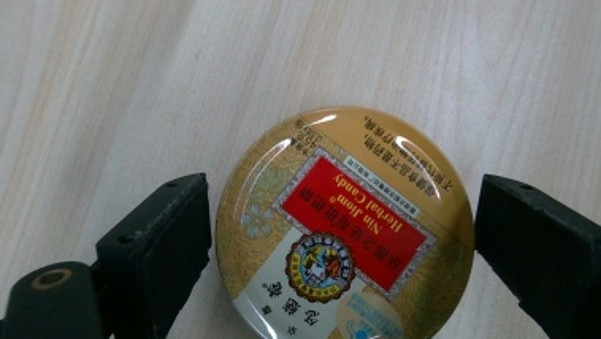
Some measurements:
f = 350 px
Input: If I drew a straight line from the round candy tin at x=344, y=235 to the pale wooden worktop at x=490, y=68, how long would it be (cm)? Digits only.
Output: 8.6
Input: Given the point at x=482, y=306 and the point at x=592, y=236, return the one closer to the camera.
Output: point at x=592, y=236
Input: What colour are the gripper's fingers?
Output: Black
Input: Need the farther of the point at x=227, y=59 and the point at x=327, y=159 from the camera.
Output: point at x=227, y=59
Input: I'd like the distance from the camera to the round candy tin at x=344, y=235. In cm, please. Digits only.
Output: 9.3
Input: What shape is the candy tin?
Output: Round, like a disc
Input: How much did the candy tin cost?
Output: I can't tell the tin's price from the photo.
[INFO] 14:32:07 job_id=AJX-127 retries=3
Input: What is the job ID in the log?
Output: The job ID is AJX-127.
